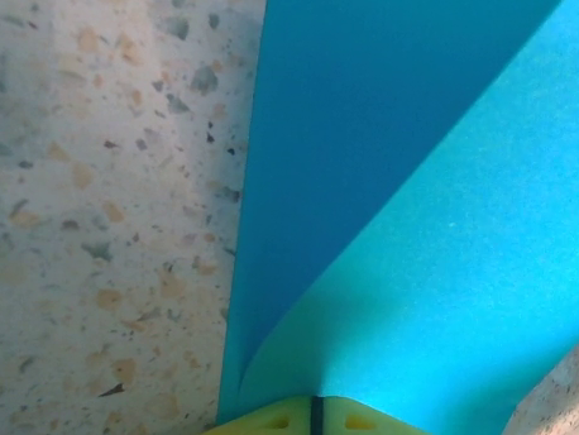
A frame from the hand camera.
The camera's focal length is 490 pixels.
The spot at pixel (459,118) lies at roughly 10 centimeters from the camera.
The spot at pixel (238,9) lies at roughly 7 centimeters from the camera.
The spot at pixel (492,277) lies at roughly 12 centimeters from the camera.
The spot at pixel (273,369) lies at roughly 8 centimeters from the camera.
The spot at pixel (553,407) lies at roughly 16 centimeters from the camera.
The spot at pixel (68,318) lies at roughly 6 centimeters from the camera.
